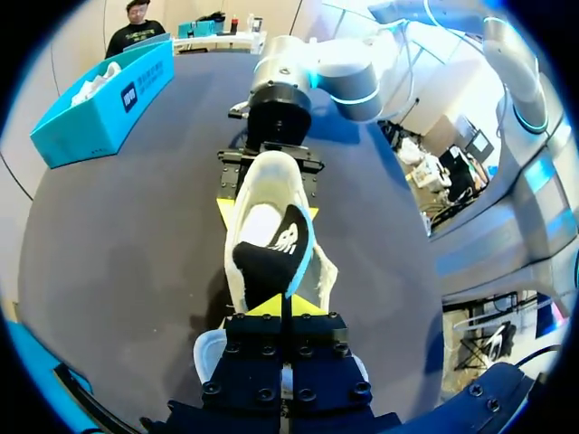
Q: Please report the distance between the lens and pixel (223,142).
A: ~30.5 cm
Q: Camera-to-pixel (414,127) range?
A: ~210.4 cm
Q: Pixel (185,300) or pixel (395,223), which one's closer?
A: Pixel (185,300)
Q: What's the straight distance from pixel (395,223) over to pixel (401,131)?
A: ~220.7 cm
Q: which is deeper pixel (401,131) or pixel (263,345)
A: Pixel (401,131)
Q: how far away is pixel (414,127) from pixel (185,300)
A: ~313.3 cm
